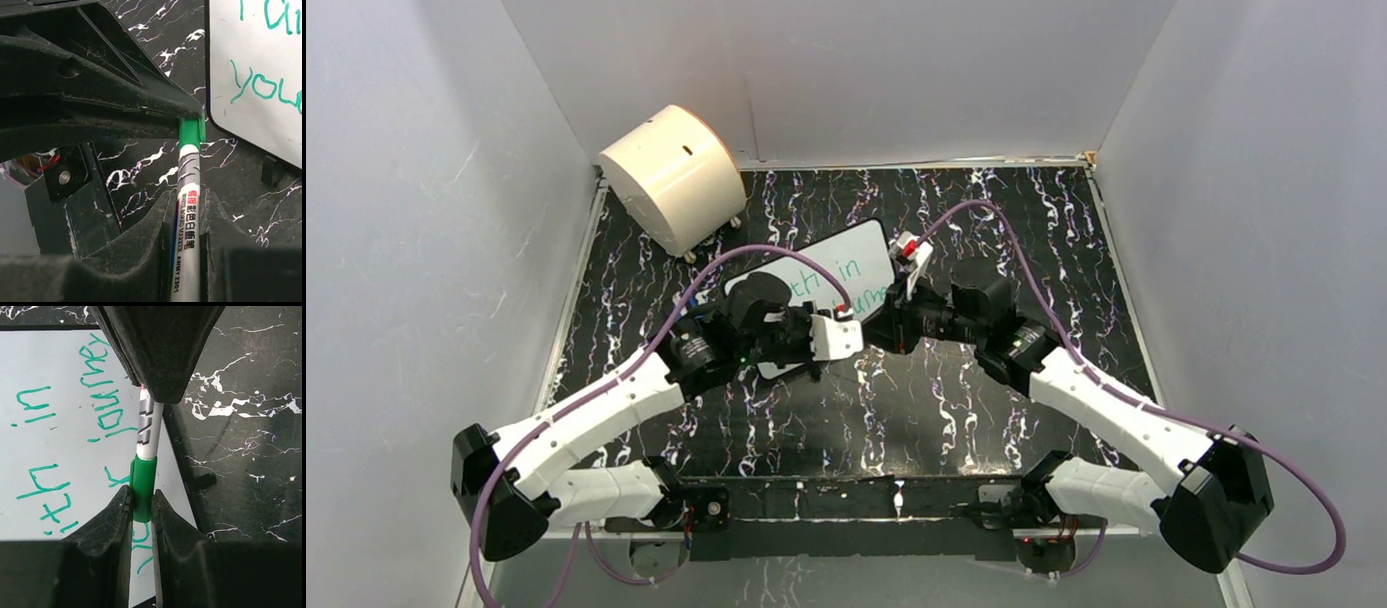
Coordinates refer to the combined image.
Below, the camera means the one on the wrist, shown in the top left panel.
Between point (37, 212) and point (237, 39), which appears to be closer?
point (237, 39)

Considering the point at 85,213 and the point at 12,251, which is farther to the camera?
the point at 12,251

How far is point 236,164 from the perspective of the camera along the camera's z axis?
37.3 centimetres

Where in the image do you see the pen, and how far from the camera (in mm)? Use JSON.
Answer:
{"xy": [186, 194], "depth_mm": 141}

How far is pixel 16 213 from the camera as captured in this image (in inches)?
20.99

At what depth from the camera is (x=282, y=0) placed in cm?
24.4

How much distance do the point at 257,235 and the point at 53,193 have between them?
296 millimetres

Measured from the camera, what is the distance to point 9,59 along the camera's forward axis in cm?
11.7

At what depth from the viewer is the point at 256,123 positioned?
0.326 meters

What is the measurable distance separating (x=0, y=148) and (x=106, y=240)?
0.306 m

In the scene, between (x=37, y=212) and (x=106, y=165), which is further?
(x=37, y=212)

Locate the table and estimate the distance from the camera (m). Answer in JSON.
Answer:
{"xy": [243, 194], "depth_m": 0.357}

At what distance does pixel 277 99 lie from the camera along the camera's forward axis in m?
0.291

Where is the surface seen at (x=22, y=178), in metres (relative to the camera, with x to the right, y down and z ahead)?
(-0.191, 0.042, 0.554)

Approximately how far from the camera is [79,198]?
0.481 m

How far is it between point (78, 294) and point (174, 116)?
0.453 feet

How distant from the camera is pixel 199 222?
0.414ft

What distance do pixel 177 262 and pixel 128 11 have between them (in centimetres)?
53.6

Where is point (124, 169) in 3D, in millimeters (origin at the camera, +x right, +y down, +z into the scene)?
(-33, 25, 456)
